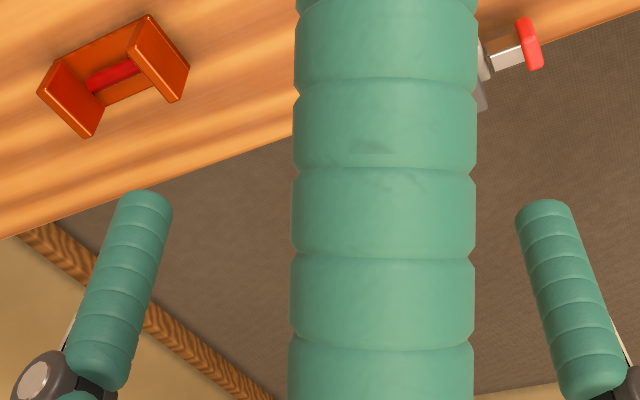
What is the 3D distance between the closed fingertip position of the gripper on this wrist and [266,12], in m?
0.389

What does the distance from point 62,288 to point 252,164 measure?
78.6 centimetres

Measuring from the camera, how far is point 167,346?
7.445ft

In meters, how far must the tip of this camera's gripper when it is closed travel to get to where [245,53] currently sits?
0.412

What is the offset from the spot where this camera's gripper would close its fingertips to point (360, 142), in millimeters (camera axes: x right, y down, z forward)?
(-3, 14, -91)

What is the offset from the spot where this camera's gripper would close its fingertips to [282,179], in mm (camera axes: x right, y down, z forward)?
(-114, -41, 1567)

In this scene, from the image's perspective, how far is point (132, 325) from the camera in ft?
0.411

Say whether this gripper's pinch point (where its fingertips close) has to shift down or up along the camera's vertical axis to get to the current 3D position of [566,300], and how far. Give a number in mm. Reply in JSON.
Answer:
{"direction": "down", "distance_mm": 39}

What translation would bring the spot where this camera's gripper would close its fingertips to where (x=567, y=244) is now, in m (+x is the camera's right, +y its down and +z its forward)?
(0.050, 0.028, 0.005)

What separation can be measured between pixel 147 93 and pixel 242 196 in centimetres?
120.5

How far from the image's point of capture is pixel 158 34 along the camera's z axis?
0.494 meters

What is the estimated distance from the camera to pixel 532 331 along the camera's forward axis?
2262 mm

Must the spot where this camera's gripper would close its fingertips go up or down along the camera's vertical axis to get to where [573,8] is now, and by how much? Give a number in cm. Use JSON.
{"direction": "up", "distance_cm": 13.7}

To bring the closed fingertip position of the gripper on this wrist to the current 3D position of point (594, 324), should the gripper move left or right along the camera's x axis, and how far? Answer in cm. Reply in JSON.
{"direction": "right", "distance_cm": 5.0}

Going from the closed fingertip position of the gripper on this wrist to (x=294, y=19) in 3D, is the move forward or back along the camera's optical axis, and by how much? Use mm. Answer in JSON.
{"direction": "forward", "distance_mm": 364}

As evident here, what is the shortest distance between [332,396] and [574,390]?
0.313 feet

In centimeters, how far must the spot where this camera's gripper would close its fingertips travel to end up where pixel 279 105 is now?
44.0

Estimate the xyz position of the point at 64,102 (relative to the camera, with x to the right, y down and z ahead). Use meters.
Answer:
(-0.220, -0.084, 0.510)

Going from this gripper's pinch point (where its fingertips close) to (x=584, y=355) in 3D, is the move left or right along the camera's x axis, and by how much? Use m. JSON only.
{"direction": "right", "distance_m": 0.046}

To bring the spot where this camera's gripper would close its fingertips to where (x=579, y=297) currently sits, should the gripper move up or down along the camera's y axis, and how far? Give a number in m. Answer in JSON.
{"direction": "down", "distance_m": 0.038}
